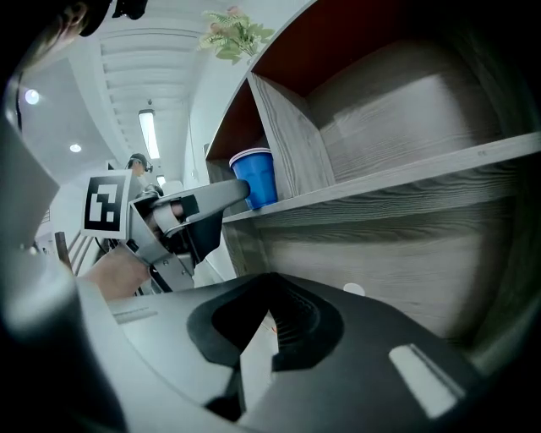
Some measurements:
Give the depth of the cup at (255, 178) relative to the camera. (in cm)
approx. 17.5 centimetres

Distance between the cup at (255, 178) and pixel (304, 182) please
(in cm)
approx. 6.8 centimetres

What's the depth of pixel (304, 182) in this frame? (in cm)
approx. 15.4 centimetres

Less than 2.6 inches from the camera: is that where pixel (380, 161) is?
no

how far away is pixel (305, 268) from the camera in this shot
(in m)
approx. 0.322 metres

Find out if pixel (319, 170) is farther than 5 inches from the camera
yes

